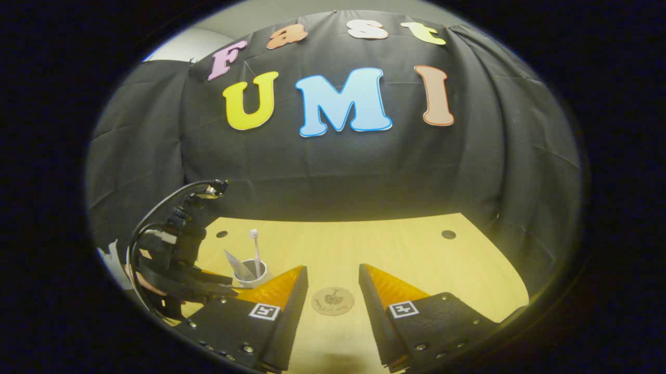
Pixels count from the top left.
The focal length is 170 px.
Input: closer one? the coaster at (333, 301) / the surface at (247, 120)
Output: coaster at (333, 301)
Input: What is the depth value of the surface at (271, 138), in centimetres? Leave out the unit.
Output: 64.1
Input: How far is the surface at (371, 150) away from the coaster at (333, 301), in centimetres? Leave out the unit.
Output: 54.9
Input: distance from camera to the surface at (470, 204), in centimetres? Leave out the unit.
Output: 54.2
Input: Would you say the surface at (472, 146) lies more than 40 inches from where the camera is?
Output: no
